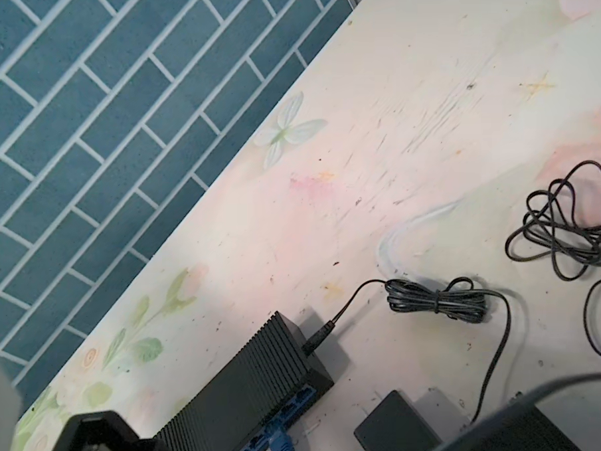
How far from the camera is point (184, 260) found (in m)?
0.53

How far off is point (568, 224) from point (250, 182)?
35.3cm

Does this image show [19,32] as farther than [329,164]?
Yes

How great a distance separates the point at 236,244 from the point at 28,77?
273 millimetres

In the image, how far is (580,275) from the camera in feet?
0.80

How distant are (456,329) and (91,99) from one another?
1.583ft

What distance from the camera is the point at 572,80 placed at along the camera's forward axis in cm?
33.8

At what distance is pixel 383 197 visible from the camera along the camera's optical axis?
0.39 metres

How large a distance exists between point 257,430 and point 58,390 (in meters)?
0.35

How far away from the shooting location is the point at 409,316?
11.86 inches

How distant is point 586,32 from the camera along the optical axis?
0.36m

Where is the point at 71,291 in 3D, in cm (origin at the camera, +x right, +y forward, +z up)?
(-29.2, 60.3, -8.5)

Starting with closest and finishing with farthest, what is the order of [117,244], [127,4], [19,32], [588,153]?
[588,153] → [19,32] → [127,4] → [117,244]

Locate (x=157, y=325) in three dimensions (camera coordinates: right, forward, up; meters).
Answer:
(-0.150, 0.486, -0.103)

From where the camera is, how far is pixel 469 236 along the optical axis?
0.31 meters

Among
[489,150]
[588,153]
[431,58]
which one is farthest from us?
[431,58]

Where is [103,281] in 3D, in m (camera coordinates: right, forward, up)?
(-0.259, 0.621, -0.076)

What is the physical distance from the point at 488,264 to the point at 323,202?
0.604ft

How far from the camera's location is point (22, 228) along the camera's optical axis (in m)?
0.56

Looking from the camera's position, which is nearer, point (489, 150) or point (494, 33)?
point (489, 150)

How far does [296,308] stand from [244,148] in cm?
27.8

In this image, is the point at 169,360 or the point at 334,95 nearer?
the point at 169,360

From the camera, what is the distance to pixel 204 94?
24.79 inches
